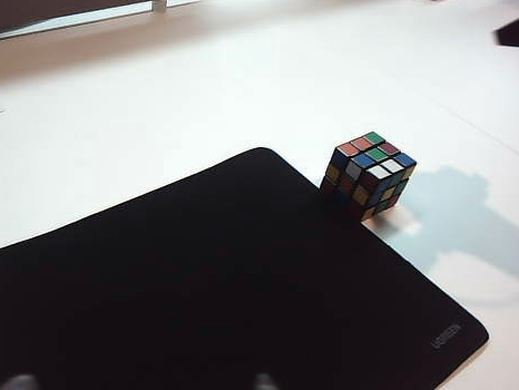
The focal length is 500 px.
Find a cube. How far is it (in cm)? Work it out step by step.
Position in the image: (368, 172)
Opposite edges: (343, 206), (389, 143)
Apparent size = sqrt((389 - 343)**2 + (206 - 143)**2) = 78 px
True size ~ 7.7 cm
Depth = focal length * true size / apparent size = 500 * 7.7 / 78 = 49.4 cm
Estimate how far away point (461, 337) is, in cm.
41.6
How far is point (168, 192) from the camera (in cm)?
50.2
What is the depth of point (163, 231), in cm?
46.4
